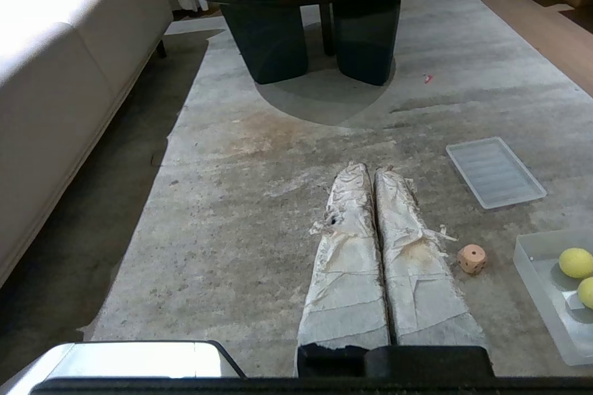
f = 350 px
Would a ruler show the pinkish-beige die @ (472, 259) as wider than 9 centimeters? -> No.
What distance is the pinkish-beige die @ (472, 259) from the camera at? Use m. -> 0.790
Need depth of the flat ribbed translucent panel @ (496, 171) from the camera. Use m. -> 1.035
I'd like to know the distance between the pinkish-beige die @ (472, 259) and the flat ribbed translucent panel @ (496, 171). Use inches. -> 14.4
